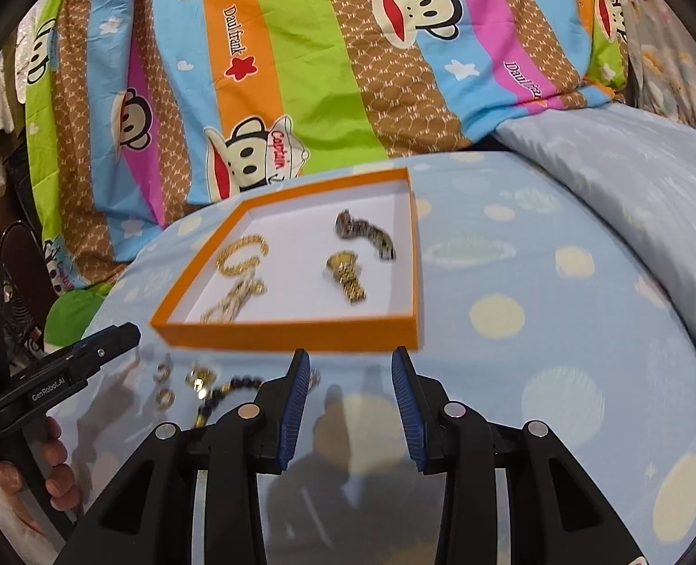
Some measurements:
The surface at <384, 236> is how far from the camera? No need to be exact. Tell me briefly.
I'd estimate 0.23 metres.

Distance of the surface at <296, 84> from the lens? No need to be exact. Tell me briefly.
I'd say 0.44 metres.

Along the optical axis, what's the offset from the surface at <542, 478> to the surface at <567, 146>? No need to be exact. Tell me briefly.
It's 0.20 metres deeper.

Quick one: depth of the surface at <120, 235>? No need to be exact. Tell me briefly.
Approximately 0.52 metres.

Check whether the distance from the camera to the surface at <488, 402> is below 0.06 metres. (yes/no)
No.

Depth to the surface at <106, 320>, please. No need to be exact. Tell me briefly.
Somewhere near 0.29 metres.

Q: distance between the surface at <384, 236> and the surface at <542, 478>? No need to be exact. Tell me briefly.
Roughly 0.20 metres.

Give an estimate of the distance between the surface at <106, 320> and the surface at <488, 402>. No need to be exact. Tell me briefly.
Estimated: 0.44 metres.

